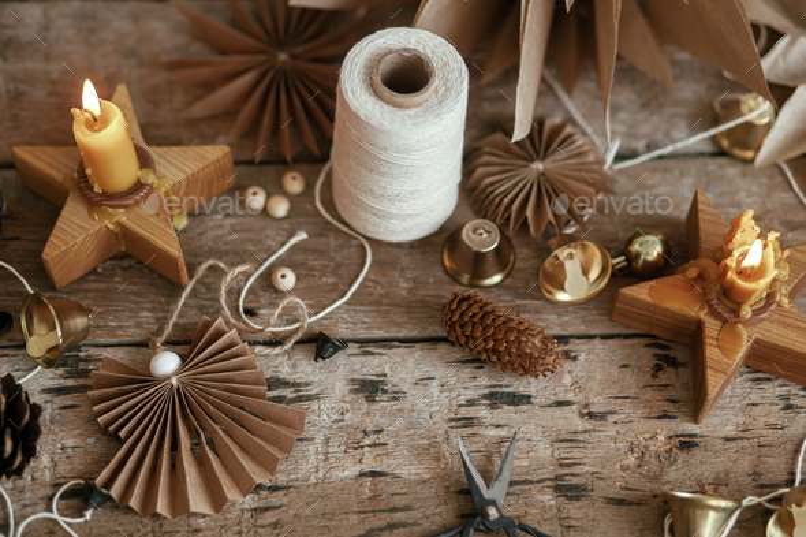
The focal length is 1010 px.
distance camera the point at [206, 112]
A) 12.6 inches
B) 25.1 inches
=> B
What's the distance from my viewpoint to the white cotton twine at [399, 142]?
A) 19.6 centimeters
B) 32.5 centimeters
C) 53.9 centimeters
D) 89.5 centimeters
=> C
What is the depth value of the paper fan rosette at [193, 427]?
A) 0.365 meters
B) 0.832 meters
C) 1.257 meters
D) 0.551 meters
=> D
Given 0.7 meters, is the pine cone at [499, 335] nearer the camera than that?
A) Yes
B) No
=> A
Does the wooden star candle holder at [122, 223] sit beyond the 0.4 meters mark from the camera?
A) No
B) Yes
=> B
